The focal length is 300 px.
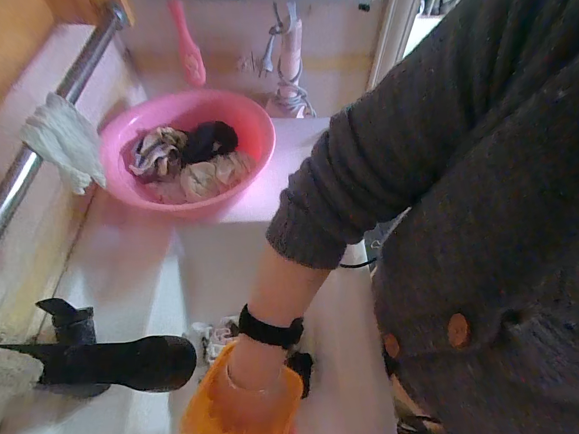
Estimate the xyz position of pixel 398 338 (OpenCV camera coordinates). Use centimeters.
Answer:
(10.8, 12.0, 28.1)

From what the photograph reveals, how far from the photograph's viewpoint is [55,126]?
0.977 feet

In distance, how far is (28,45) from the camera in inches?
15.25

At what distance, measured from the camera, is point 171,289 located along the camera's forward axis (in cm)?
53.2

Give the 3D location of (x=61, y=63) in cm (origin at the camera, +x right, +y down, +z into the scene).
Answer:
(-31.4, -21.1, 43.2)

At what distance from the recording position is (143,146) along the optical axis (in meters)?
0.556

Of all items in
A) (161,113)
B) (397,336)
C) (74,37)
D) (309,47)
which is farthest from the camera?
(309,47)

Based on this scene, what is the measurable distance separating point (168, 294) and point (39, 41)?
0.394 m

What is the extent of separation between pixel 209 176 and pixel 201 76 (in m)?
0.242

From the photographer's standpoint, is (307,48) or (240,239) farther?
(307,48)

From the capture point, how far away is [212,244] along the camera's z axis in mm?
551

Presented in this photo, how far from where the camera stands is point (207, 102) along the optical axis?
56.5cm

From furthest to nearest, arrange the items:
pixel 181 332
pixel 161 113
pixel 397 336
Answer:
pixel 161 113
pixel 181 332
pixel 397 336

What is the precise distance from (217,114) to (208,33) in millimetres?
176

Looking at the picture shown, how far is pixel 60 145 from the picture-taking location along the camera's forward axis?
306 mm

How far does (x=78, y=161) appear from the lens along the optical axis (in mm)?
326

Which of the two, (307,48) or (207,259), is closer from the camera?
(207,259)

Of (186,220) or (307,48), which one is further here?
(307,48)

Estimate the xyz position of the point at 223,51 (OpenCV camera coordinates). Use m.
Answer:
(-0.146, -0.368, 0.681)

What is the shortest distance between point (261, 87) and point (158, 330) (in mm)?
579

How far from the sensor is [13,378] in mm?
225

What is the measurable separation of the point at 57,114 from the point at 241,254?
0.342 metres

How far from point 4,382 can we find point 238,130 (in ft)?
1.586
